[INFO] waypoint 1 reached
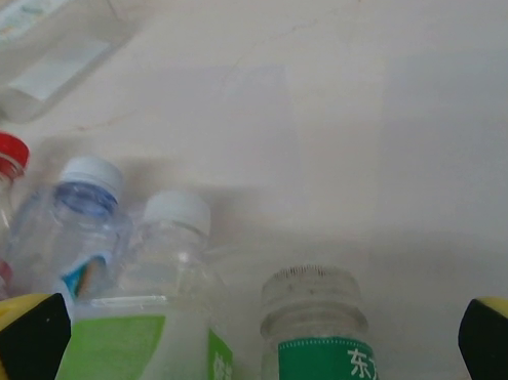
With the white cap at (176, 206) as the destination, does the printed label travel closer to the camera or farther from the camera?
farther
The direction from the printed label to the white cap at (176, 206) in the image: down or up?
up
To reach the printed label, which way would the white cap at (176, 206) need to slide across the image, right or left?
right
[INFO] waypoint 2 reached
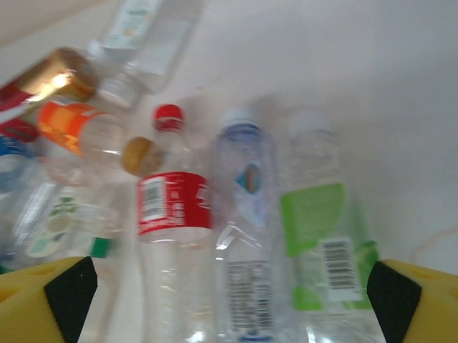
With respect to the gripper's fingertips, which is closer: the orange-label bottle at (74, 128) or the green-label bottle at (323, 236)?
the green-label bottle
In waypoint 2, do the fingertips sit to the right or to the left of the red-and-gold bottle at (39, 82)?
right
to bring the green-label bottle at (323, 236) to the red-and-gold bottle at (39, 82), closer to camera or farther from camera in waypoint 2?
farther
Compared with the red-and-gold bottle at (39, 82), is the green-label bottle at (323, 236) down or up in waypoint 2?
down
